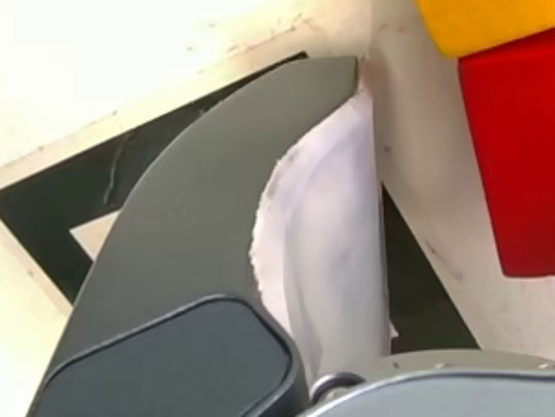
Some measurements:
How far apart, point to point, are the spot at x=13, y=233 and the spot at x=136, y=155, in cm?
Around 5.2 centimeters, point to point.
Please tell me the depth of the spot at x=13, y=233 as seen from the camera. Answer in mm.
Roughly 212 millimeters from the viewpoint.
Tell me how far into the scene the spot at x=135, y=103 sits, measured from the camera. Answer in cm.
Depth: 17.4 centimeters.
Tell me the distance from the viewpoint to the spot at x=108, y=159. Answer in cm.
About 18.6 centimeters from the camera.
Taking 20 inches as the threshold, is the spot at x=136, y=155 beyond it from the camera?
no
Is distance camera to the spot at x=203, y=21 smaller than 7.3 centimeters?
no
